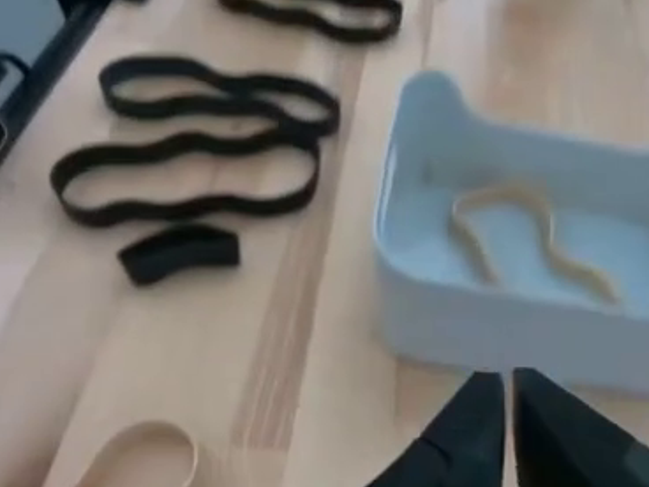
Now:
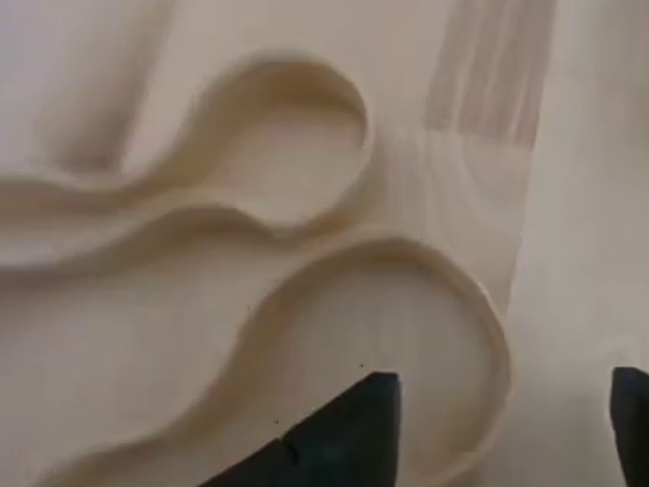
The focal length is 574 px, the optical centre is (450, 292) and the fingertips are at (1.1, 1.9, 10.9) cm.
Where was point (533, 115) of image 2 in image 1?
[288, 433]
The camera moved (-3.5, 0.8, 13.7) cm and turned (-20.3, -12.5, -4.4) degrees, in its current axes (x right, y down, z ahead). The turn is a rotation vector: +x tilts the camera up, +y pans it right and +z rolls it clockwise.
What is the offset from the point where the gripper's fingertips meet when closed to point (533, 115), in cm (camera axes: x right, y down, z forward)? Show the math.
In image 1: (288, 433)
Lens distortion: small
With the camera's turn undone = (288, 433) rotated by (20.3, 12.5, 4.4) degrees = (418, 217)
Shift in x = 418 - 533 = -115 px
Pixels from centre = 418 - 450 = -32 px
Depth = (focal length × move right - pixels from centre × move ahead) / shift = (574 × (-3.5) - (-32) × 13.7) / (-115) = (-2009 - (-438.4)) / (-115) = -1570.6 / (-115) = 13.7 cm
Right of the camera = (x - centre x) × depth / focal length = (533 - 450) × 13.7 / 574 = 2.0 cm
Down from the camera = (y - centre y) × depth / focal length = (115 - 292) × 13.7 / 574 = -4.2 cm
Offset = (right, down, depth) - fingertips = (2.0, -4.2, 13.7) - (1.1, 1.9, 10.9) = (0.9, -6.1, 2.8) cm
Between the fingers? no
